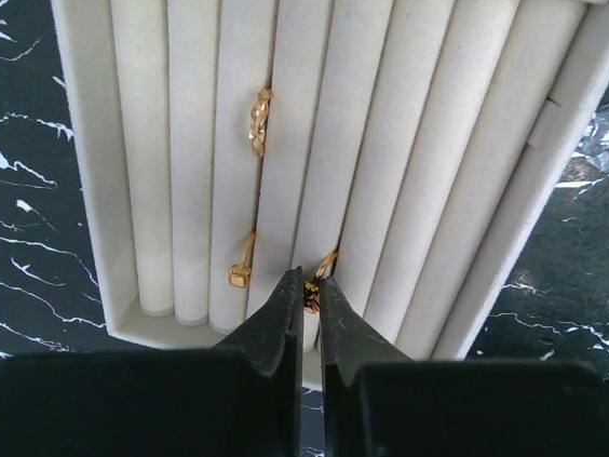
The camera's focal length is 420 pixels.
> What distance is the surface at (x=368, y=247) from the camera at?
0.142 meters
> How far off is the surface at (x=104, y=89) from whoever took this picture?
0.126 meters
> How far into the scene is the surface at (x=259, y=229), counting from the camera?
0.148 meters
> Between the surface at (x=540, y=267) and the surface at (x=299, y=123), which is at greater depth?
the surface at (x=540, y=267)
> how far away is the surface at (x=200, y=21) from the camera in this shot
0.117 meters
> How far away does the surface at (x=350, y=120) sit from the point where this was shot?
0.122 meters
> Kindly provide the distance between the surface at (x=540, y=267) and the surface at (x=299, y=123).
0.100 meters
